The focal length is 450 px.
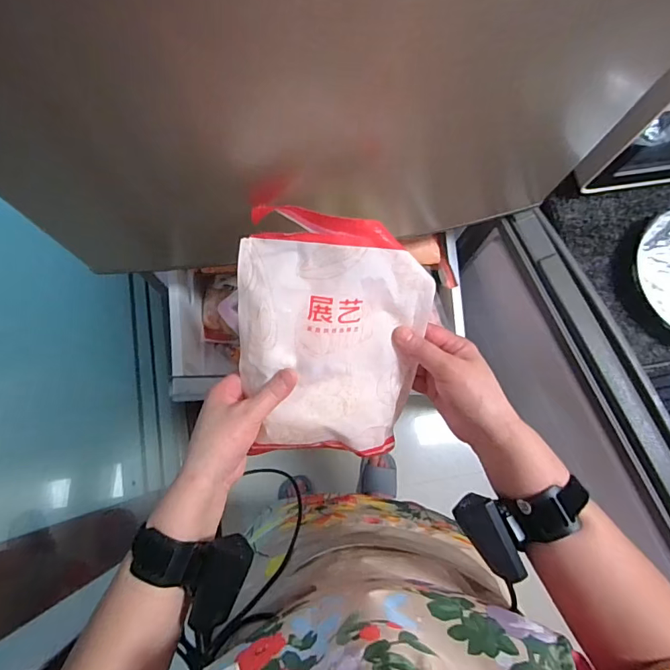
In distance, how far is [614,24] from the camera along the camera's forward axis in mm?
524

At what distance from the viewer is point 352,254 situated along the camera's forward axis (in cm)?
37.9

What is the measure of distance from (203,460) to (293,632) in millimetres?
141

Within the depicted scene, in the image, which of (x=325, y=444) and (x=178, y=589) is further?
(x=325, y=444)

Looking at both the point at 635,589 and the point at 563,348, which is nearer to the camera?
the point at 635,589

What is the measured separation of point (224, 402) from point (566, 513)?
0.293 metres

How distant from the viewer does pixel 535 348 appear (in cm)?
58.8

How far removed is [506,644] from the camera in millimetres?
295

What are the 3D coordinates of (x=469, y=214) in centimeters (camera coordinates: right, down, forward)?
(17.9, -16.2, 61.0)

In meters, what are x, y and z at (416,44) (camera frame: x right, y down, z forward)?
(0.108, -0.390, 0.603)

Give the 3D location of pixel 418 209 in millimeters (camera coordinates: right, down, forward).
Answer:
(118, -180, 649)

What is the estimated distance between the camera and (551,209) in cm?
70.3

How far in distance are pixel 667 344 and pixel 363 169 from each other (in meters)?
0.504

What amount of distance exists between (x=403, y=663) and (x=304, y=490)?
3.803 ft

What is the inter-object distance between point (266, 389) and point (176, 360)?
22.2 centimetres

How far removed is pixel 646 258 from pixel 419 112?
384 mm

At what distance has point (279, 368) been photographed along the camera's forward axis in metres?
0.408

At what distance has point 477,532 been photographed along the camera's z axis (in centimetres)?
38.7

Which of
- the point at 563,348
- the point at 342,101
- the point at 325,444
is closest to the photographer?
the point at 325,444

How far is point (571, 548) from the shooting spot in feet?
1.192

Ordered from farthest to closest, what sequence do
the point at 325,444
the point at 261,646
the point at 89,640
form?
the point at 325,444 > the point at 89,640 > the point at 261,646

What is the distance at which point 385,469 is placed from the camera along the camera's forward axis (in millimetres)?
1376
